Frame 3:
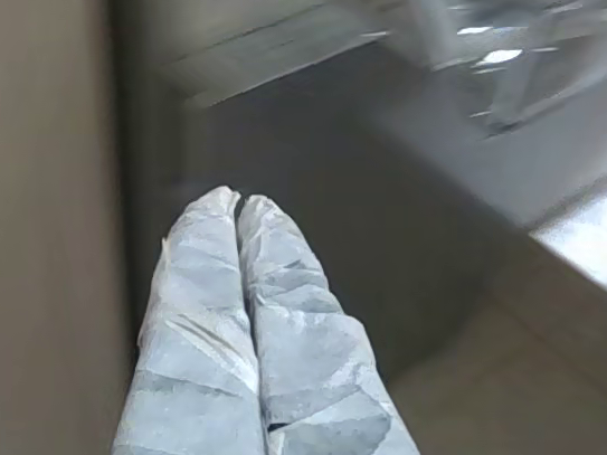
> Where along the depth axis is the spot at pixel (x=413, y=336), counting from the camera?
46.2 inches
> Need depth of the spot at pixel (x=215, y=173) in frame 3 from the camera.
22.5 inches
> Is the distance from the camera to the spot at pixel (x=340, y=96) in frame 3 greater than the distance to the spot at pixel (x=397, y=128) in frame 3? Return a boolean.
false
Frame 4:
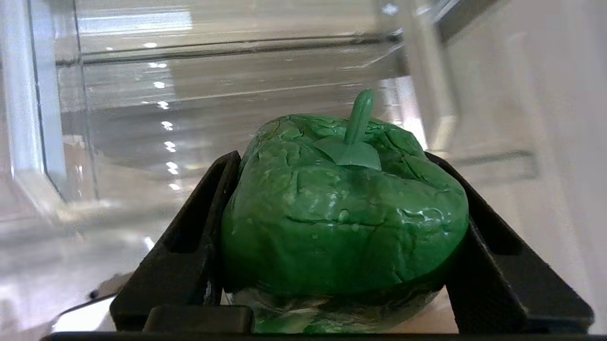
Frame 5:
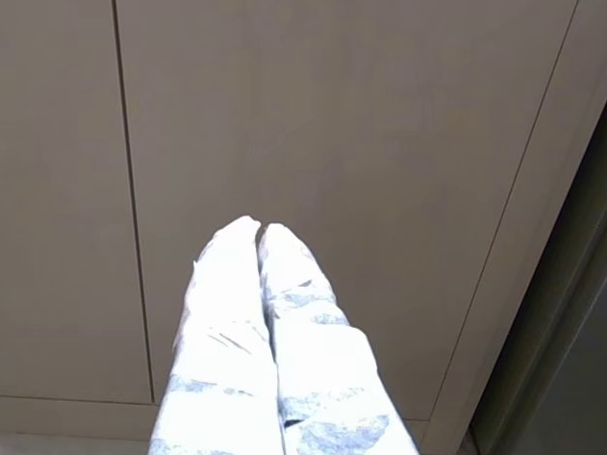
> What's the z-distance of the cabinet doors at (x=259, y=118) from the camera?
28.3 inches
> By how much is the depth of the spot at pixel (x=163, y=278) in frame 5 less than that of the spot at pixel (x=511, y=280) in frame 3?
24.2 inches
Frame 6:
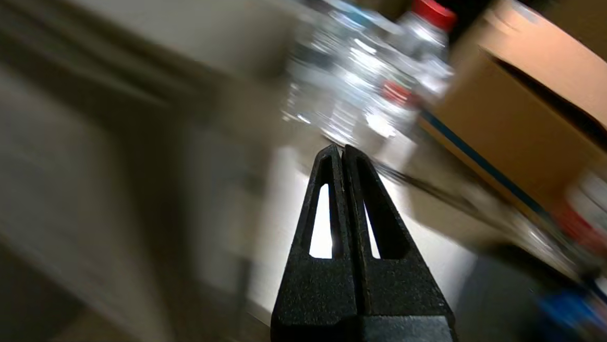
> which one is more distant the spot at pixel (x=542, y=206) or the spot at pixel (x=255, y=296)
the spot at pixel (x=542, y=206)
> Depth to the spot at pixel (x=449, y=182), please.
22.4 inches
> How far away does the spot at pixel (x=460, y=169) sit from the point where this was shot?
23.2 inches
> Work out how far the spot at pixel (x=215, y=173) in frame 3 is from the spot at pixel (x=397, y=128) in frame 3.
8.4 inches
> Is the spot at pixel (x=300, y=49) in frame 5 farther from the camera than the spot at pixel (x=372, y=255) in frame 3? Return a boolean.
false
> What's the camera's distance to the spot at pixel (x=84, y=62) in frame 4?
15.0 inches
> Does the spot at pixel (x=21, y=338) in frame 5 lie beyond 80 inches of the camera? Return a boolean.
false
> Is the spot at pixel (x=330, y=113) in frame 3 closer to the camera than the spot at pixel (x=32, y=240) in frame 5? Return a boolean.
true
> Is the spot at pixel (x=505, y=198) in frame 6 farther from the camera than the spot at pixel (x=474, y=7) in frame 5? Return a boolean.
false
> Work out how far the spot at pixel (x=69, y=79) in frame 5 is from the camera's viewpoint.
26.5 inches
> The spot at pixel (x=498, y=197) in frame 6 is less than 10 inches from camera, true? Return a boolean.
false
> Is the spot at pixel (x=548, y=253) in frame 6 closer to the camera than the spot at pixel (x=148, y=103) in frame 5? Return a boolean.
true
